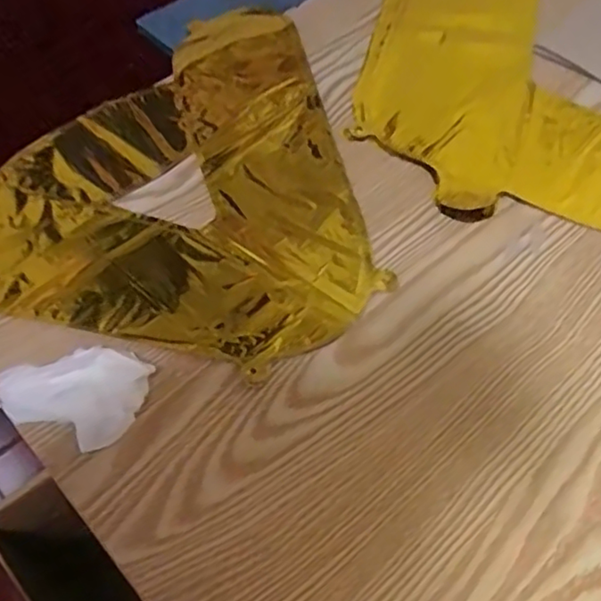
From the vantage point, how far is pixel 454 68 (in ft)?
1.77

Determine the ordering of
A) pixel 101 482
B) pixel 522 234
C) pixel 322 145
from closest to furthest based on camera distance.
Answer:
1. pixel 101 482
2. pixel 522 234
3. pixel 322 145

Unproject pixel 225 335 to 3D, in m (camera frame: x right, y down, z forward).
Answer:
(-0.047, 0.022, 0.395)

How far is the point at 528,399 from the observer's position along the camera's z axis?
1.171 feet

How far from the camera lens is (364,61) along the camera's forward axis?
553 mm

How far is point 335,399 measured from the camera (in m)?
0.37

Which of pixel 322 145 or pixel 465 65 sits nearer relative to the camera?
pixel 322 145

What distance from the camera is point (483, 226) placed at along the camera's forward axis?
1.423ft

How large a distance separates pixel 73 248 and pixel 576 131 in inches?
15.17

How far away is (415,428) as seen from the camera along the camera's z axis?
13.82 inches

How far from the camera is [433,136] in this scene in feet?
1.61

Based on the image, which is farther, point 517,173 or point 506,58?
point 506,58

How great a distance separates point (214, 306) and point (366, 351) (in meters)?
0.10

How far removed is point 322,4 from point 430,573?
52.1 centimetres

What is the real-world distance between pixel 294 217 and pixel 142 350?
0.457ft

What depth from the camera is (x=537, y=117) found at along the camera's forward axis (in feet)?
1.62

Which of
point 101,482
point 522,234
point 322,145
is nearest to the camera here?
point 101,482

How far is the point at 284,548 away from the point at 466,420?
124mm

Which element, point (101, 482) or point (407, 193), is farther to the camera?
point (407, 193)

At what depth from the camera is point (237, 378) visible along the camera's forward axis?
1.236ft

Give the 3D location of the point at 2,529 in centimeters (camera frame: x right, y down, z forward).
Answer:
(-37.5, 28.9, 80.4)

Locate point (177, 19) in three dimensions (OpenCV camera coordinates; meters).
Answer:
(-0.124, -0.285, 0.657)

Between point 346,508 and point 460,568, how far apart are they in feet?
0.21
